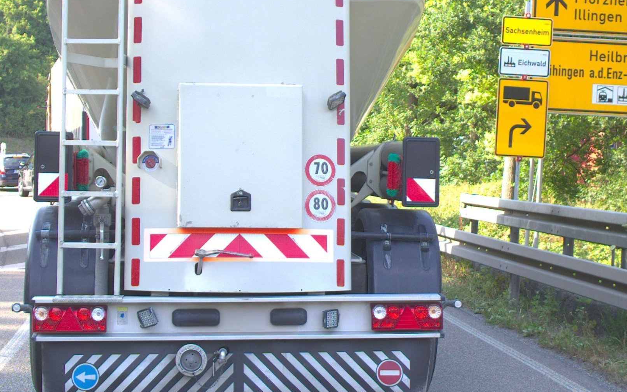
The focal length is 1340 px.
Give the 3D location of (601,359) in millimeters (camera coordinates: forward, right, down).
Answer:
(10352, 2222, 1250)

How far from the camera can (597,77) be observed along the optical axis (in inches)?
695

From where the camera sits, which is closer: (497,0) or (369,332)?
(369,332)

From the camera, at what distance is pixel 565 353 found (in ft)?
36.2

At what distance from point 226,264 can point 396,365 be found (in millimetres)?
1162

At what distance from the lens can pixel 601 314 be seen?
11883mm

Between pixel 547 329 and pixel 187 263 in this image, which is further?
pixel 547 329

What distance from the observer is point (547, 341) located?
11.6 m

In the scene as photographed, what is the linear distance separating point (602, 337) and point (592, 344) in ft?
2.32

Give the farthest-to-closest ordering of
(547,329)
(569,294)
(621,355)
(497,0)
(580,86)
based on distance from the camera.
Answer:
(497,0), (580,86), (569,294), (547,329), (621,355)

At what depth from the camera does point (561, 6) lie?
17.4 m

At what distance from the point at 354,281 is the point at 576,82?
1040 centimetres

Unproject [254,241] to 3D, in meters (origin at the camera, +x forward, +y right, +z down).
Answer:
(7.79, -0.34, 0.26)

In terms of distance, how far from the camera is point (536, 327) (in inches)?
474

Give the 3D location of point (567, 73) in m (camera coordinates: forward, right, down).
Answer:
(17.58, 3.33, -1.59)

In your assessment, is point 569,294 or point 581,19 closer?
point 569,294

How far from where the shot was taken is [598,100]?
17648 mm

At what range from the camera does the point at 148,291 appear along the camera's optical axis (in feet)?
25.7

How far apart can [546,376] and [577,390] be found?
59cm

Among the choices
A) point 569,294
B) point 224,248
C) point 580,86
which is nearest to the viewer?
point 224,248

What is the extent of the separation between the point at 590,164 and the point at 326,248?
2479cm

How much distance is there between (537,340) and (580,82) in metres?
6.69

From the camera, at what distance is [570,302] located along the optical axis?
12.9m
